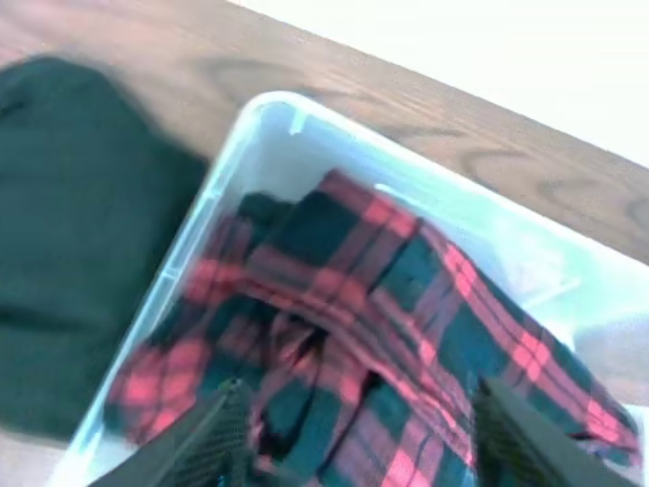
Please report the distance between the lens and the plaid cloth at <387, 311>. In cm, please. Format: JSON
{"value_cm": 23.7}

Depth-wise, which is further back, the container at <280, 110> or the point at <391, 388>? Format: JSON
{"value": "container at <280, 110>"}

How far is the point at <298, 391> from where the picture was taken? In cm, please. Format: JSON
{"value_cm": 22.3}

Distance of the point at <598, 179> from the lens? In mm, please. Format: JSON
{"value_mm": 544}

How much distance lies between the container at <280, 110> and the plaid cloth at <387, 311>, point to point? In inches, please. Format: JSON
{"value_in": 5.6}

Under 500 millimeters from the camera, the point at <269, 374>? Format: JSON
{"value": true}

